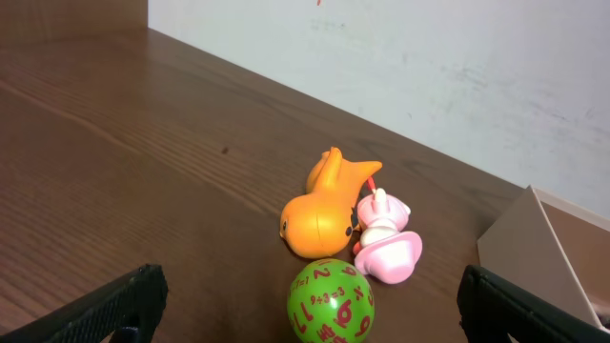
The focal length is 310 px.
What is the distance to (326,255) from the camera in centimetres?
28.5

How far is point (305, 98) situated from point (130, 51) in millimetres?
329

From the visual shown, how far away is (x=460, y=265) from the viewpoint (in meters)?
0.367

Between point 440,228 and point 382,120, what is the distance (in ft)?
0.868

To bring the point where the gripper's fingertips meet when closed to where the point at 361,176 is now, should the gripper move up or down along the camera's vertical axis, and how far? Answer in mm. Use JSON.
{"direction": "up", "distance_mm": 29}

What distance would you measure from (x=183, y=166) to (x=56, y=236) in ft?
0.455

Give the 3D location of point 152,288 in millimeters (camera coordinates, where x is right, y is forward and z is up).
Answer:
(-46, 90, -34)

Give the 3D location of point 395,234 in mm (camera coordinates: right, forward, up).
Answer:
(83, 293, -59)

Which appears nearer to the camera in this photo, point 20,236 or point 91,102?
point 20,236

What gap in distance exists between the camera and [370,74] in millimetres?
572

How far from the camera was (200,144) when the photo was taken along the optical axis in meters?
0.402

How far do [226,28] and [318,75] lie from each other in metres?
0.210

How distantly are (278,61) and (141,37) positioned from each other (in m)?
0.281

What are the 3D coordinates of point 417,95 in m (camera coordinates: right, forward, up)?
(0.201, 0.564, 0.140)

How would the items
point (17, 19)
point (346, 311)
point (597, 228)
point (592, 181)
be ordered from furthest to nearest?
point (592, 181)
point (17, 19)
point (597, 228)
point (346, 311)

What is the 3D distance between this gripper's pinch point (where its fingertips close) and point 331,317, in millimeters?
132

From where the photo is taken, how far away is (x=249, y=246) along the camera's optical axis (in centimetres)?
30.1

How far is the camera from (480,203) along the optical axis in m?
0.493

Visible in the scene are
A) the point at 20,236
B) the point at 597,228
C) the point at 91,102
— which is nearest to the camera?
the point at 20,236

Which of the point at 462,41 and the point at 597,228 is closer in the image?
the point at 597,228

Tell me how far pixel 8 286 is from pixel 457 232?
45.9 cm

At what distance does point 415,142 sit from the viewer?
1.980 ft

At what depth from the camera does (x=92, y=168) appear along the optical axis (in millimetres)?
319

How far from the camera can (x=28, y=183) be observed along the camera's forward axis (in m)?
0.283

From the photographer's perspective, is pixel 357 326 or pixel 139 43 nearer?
pixel 357 326

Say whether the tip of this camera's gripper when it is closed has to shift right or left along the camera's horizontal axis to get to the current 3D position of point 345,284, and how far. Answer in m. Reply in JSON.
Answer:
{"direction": "right", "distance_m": 0.028}

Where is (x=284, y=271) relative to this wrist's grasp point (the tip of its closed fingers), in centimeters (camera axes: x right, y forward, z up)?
(-2.1, 19.5, -5.9)
